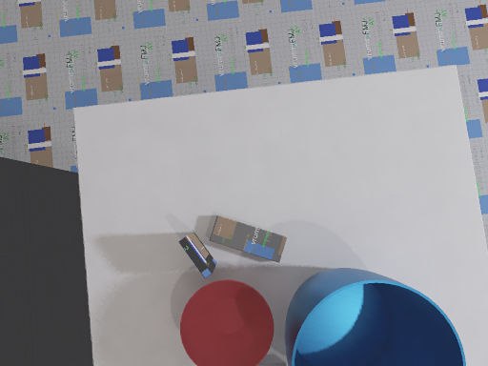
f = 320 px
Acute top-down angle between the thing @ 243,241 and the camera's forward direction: 74 deg
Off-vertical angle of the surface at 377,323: 90 deg
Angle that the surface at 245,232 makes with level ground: 0 deg
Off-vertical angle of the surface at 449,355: 1 deg
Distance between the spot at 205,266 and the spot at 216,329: 0.110 m
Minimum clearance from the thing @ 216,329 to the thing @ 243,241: 0.038 m
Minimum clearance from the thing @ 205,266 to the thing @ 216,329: 0.010 m
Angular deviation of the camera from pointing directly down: 4 deg
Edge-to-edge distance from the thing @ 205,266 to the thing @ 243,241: 0.011 m
